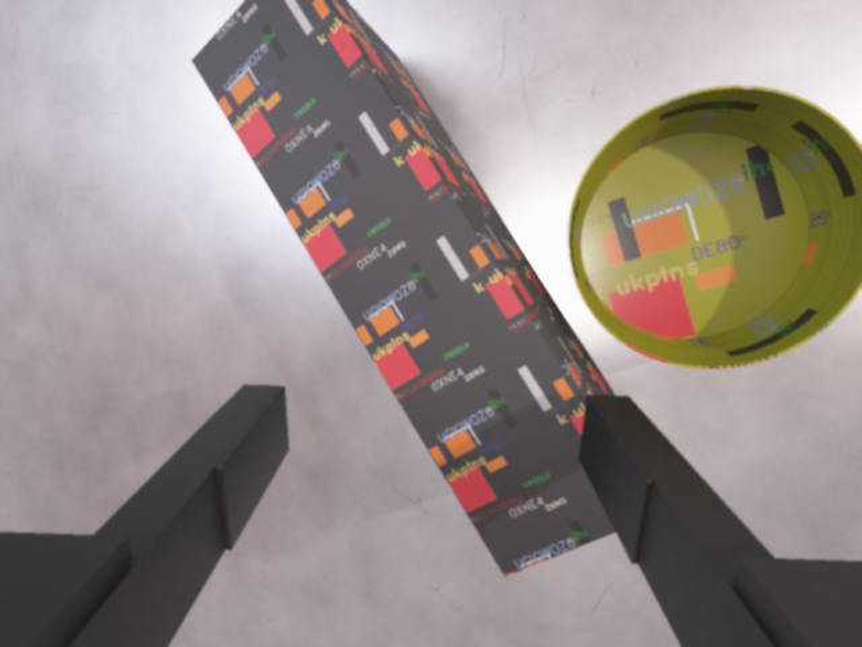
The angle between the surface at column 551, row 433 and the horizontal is 0 degrees.
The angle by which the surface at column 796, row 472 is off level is 0 degrees.
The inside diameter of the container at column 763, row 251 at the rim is 9.9 centimetres.
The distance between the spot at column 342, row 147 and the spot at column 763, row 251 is 17.9 centimetres.
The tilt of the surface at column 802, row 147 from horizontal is 83 degrees.
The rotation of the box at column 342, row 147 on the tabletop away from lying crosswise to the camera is 56 degrees.
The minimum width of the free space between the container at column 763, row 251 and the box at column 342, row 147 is 1.3 centimetres.
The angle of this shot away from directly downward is 20 degrees.
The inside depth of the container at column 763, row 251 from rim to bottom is 4.1 centimetres.
